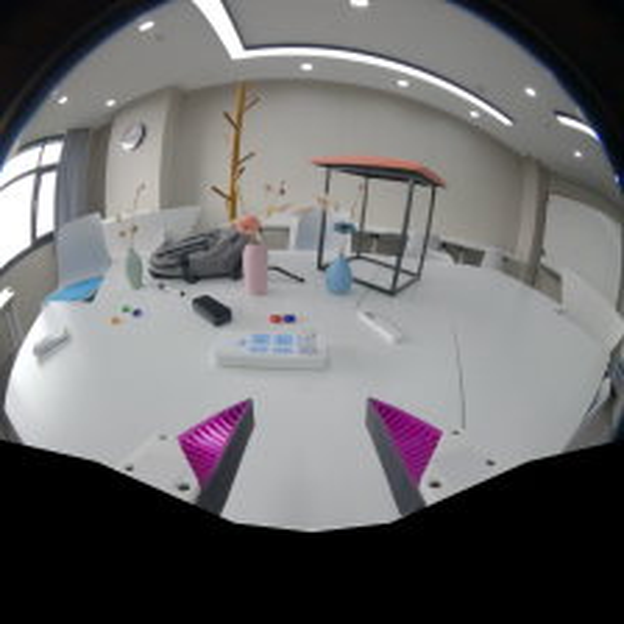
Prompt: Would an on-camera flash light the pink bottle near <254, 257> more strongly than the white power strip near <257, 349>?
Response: no

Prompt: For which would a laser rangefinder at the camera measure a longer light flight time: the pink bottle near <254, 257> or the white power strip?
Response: the pink bottle

